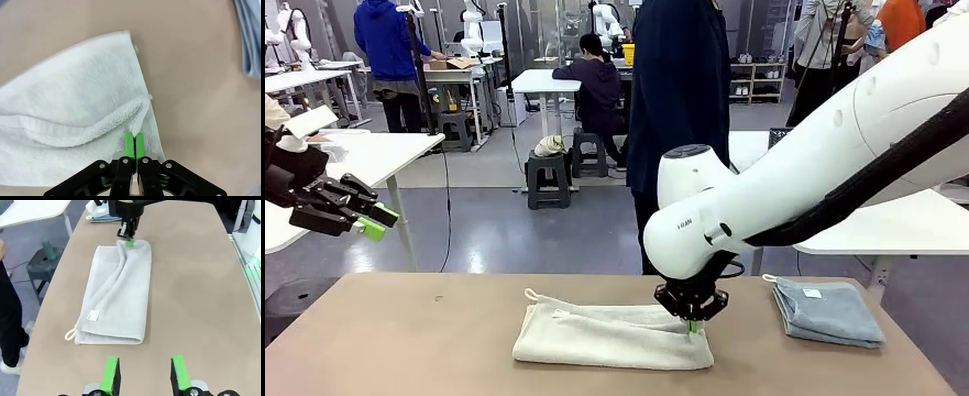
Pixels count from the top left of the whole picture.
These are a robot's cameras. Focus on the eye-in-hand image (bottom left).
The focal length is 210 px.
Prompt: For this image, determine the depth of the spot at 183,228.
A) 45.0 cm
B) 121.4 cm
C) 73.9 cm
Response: C

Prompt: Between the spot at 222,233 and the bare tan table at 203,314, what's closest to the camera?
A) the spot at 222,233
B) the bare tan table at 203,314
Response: B

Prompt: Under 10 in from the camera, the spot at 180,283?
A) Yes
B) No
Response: B

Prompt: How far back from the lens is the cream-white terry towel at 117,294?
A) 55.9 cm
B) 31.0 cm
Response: A

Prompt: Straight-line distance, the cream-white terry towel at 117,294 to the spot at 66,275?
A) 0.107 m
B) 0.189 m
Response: B

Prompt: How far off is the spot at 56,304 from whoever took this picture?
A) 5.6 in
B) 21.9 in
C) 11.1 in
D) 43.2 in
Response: B

